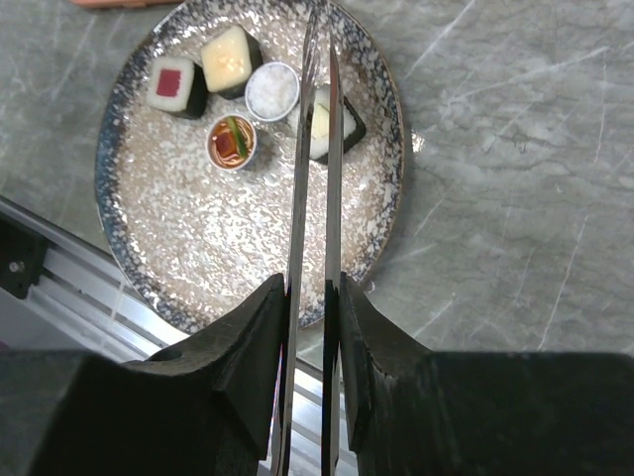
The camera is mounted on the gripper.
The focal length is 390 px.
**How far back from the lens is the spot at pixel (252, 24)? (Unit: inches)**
11.8 in.

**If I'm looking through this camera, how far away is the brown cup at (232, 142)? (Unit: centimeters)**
28.2 cm.

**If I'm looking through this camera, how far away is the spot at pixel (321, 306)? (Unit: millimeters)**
274 mm.

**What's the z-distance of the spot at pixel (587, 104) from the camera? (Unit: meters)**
0.234 m.

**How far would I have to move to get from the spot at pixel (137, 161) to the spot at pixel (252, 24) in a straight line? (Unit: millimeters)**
153 mm.

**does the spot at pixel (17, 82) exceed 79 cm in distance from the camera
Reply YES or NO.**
NO.

